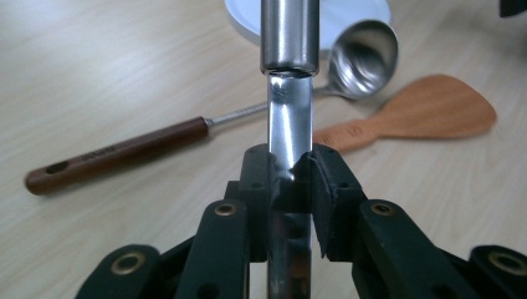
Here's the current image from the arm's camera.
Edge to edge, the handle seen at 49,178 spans 0.7 inches.
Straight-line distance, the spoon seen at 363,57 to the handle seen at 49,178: 10.4 inches.
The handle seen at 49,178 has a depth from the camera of 7.1 inches.
